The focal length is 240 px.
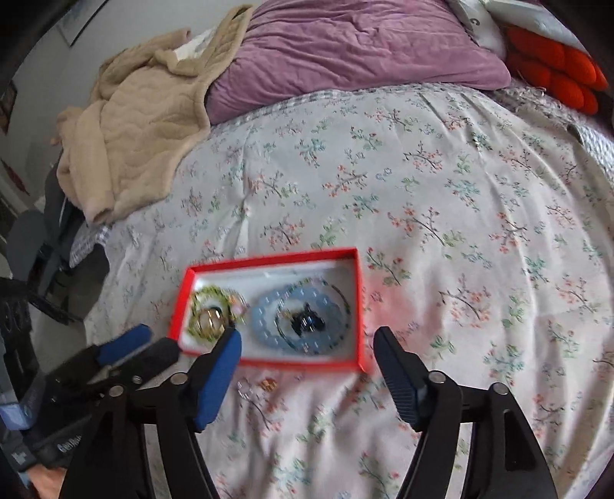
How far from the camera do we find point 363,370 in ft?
0.602

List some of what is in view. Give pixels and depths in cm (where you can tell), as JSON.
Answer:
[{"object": "purple pillow", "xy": [345, 49]}, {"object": "beige blanket", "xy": [126, 138], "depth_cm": 48.1}]

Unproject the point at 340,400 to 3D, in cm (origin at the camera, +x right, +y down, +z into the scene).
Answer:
(2.8, 11.2, 18.0)

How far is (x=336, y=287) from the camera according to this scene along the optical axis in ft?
0.629

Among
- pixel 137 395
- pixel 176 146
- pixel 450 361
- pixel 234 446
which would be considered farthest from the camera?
pixel 176 146

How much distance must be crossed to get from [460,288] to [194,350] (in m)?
0.259

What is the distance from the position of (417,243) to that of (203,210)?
0.332m

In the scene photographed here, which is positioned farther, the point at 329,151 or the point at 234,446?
the point at 329,151

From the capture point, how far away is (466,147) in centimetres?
24.2

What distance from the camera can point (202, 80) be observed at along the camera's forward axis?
1.274 ft

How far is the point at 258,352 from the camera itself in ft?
0.609

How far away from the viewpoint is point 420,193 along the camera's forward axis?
0.245m

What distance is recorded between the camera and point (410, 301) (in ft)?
0.657

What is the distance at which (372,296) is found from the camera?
0.220 m

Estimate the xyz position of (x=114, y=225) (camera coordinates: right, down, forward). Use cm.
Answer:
(-59.1, -13.7, 53.4)

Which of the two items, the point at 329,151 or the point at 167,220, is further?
the point at 167,220

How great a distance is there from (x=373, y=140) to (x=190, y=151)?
15.74 inches

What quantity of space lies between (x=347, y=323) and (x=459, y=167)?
25.2cm
